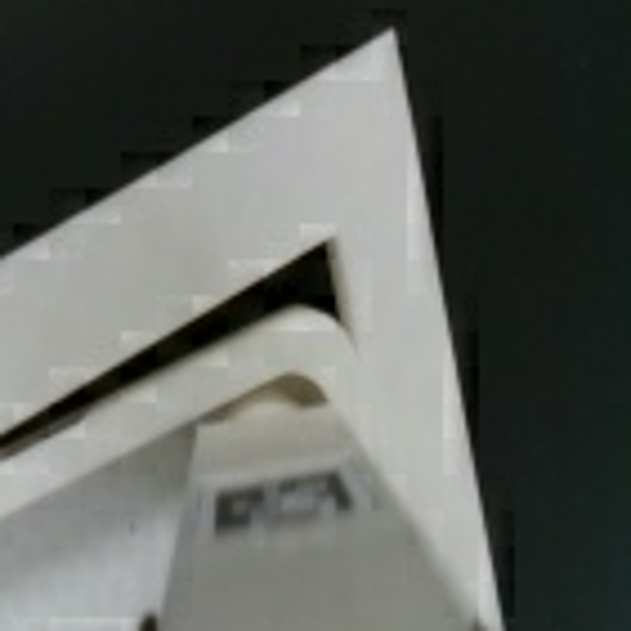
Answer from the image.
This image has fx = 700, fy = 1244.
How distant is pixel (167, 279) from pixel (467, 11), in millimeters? Approx. 89 mm
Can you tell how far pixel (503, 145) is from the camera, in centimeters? Approx. 19.1 cm
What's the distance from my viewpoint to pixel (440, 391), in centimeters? Approx. 16.3 cm
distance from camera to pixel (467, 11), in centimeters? Approx. 18.8 cm
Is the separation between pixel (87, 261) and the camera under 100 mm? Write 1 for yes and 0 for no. 0
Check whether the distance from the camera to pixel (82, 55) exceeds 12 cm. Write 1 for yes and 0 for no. 1
